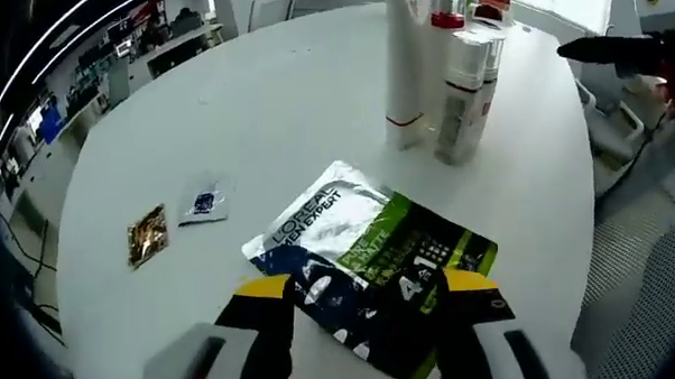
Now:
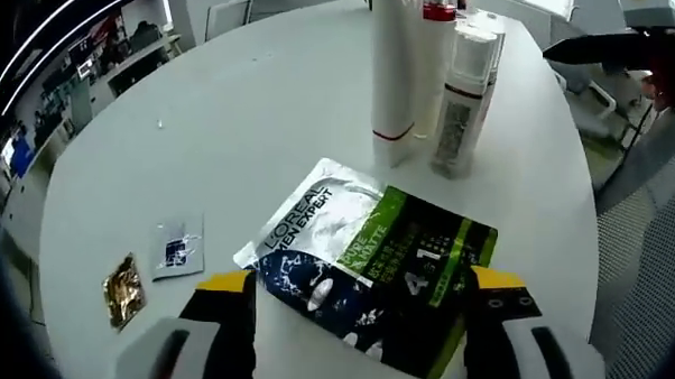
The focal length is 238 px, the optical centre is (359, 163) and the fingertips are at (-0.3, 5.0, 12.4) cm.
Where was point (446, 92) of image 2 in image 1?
[446, 87]
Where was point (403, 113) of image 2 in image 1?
[411, 104]
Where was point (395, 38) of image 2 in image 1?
[402, 40]
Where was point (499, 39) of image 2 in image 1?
[498, 43]
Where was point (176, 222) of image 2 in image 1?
[208, 179]
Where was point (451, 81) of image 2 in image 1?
[450, 77]
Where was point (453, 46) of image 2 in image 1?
[453, 48]
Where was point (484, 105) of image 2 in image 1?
[484, 100]
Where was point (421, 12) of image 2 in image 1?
[429, 20]
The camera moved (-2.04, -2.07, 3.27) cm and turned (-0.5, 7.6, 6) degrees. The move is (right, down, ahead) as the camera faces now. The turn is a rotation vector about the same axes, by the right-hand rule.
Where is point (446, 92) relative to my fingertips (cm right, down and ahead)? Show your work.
Same point in image 1: (446, 87)
Lens distortion: small
Corrected for the turn = (446, 87) rotated by (0.5, -7.6, -6) degrees = (404, 81)
Disparity in x = 404 − 446 = -42 px
Pixels from centre = 404 − 359 = 45 px
Depth = (focal length × move right − pixels from centre × move ahead) / disparity = (238 × (-2.04) − 45 × 3.27) / (-42) = (-485.52 − 147.15) / (-42) = -632.67 / (-42) = 15.1 cm
Right of the camera ≈ 6.0 cm
Down from the camera ≈ -4.9 cm
Offset = (right, down, depth) − fingertips = (6.0, -4.9, 15.1) − (-0.3, 5.0, 12.4) = (6.3, -9.9, 2.7) cm
Between the fingers? no
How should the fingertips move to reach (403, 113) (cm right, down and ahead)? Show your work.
Same point in image 1: (411, 104)
Lens distortion: small
Corrected for the turn = (411, 104) rotated by (0.5, -7.6, -6) degrees = (372, 99)
Disparity in x = 372 − 403 = -31 px
Pixels from centre = 372 − 359 = 13 px
Depth = (focal length × move right − pixels from centre × move ahead) / disparity = (238 × (-2.04) − 13 × 3.27) / (-31) = (-485.52 − 42.51) / (-31) = -528.03 / (-31) = 17.0 cm
Right of the camera = (x − centre x) × depth / focal length = (403 − 359) × 17.0 / 238 = 3.1 cm
Down from the camera = (y − centre y) × depth / focal length = (113 − 163) × 17.0 / 238 = -3.6 cm
Offset = (right, down, depth) − fingertips = (3.1, -3.6, 17.0) − (-0.3, 5.0, 12.4) = (3.4, -8.6, 4.6) cm
Between the fingers? no
